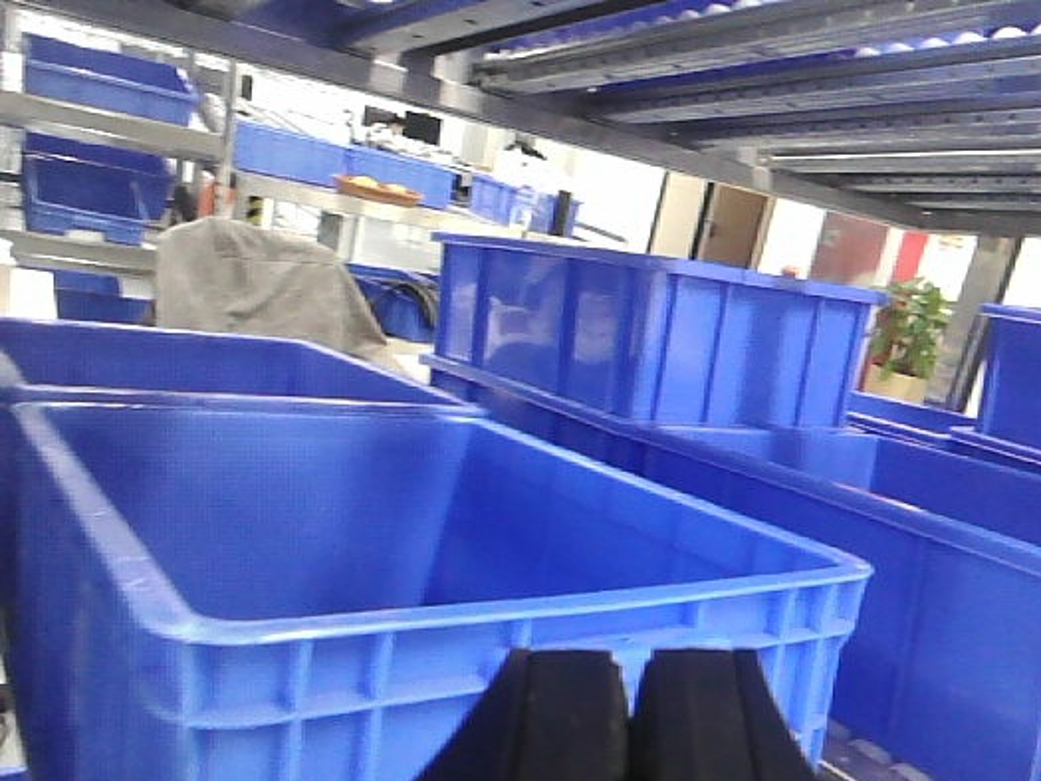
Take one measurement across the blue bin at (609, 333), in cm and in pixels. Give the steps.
Actual span ≈ 48.9 cm
Edge pixels: (443, 313), (857, 364)
Span in the image = √((857 − 443)² + (364 − 313)²) = 417 px
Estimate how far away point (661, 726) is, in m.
0.098
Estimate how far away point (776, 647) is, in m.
0.430
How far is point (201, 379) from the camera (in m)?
1.017
